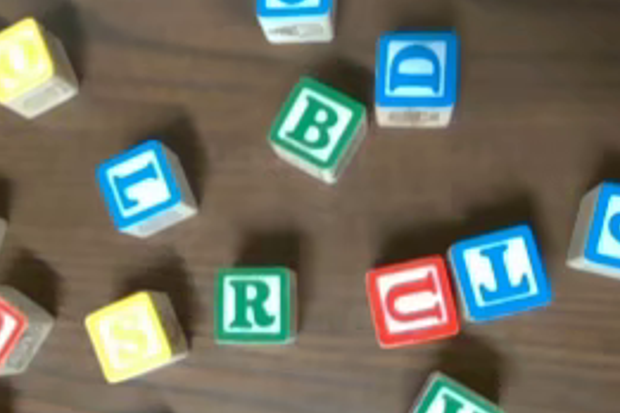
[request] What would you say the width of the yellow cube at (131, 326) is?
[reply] 35 millimetres
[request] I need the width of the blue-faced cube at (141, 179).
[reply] 35 millimetres
